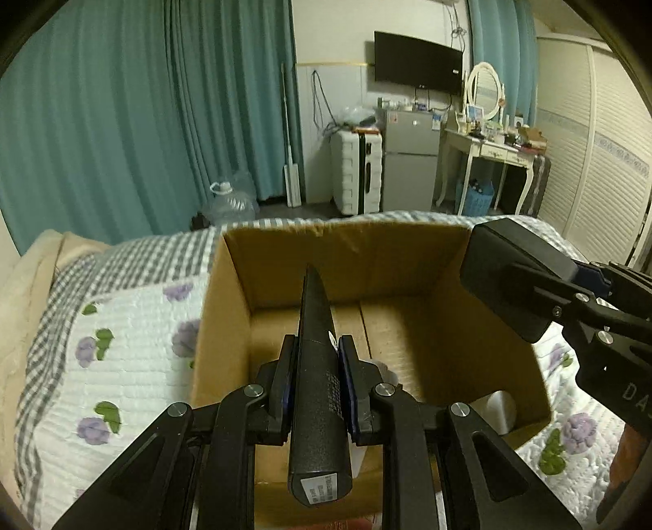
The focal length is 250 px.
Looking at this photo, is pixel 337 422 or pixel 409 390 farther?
pixel 409 390

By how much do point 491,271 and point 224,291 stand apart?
0.557 feet

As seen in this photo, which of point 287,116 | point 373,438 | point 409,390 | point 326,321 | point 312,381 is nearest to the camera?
point 373,438

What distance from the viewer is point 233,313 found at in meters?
0.19

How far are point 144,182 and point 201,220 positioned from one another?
2.019 ft

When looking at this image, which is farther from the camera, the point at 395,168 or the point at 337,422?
the point at 395,168

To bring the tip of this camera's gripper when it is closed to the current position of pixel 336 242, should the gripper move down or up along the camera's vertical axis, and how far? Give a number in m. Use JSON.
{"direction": "up", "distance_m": 0.064}

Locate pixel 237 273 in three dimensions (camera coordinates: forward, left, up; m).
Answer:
(0.206, 0.067, 0.005)

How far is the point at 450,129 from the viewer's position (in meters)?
1.48

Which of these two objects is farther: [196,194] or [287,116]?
[196,194]

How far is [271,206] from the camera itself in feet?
6.76

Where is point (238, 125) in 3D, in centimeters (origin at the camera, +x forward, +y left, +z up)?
(162.6, 60.7, 120.0)

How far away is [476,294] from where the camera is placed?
0.12m

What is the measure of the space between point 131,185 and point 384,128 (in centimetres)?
152.8

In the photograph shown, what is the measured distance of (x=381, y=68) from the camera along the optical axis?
1.27 m

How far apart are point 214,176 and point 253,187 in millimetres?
368

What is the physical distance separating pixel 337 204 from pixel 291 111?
2.685 feet

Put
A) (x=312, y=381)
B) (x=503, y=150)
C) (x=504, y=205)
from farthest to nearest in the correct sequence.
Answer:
1. (x=504, y=205)
2. (x=503, y=150)
3. (x=312, y=381)

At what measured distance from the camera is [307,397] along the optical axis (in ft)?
0.26

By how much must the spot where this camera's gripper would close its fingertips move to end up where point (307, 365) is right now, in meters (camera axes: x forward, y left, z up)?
(-0.038, 0.003, 0.002)

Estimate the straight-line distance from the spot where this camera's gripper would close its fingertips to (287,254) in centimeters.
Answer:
9.1

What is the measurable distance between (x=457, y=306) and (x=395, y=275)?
0.07 metres

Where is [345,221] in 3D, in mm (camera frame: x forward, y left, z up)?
(189, -22, 45)

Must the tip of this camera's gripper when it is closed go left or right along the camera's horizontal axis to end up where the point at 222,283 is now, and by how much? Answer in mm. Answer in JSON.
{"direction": "left", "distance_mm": 65}

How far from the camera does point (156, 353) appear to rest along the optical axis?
223 mm

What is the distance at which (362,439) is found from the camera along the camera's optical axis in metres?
0.06

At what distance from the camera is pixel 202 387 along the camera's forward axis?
0.11 metres
